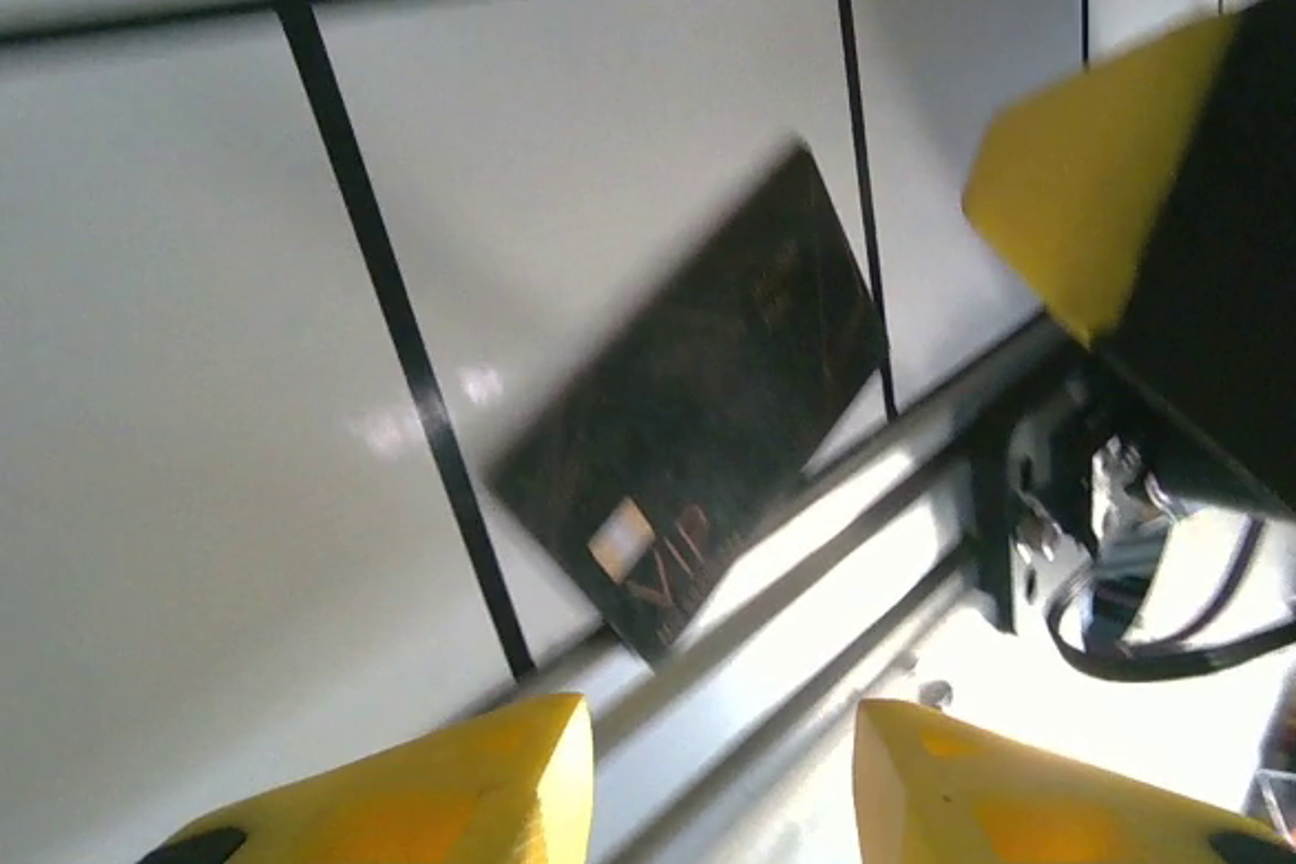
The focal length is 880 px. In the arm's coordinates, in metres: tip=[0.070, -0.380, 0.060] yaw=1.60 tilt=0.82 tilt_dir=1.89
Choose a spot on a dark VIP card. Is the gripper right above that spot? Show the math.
Dark VIP card: pixel (651, 467)
Spot straight below the gripper: (469, 590)
Gap right in the image ≈ 0.034 m
Gap up in the image ≈ 0.012 m
Image right, in the arm's axes = (cos(yaw), sin(yaw)) = (cos(1.60), sin(1.60)) = (-0.029, 1.000)
Image up, in the arm's axes = (-sin(yaw), cos(yaw)) = (-1.000, -0.029)
Move = gap right · image right + gap up · image up = 0.034 · (-0.029, 1.000) + 0.012 · (-1.000, -0.029) = (-0.013, 0.034) m
Goal = tip + move = (0.070, -0.380) + (-0.013, 0.034) = (0.057, -0.346) m
Length of the move = √((-0.013)² + 0.034²) = 0.036 m
Lined up (within 0.02 m)? 0.036 ≥ 0.02, so no
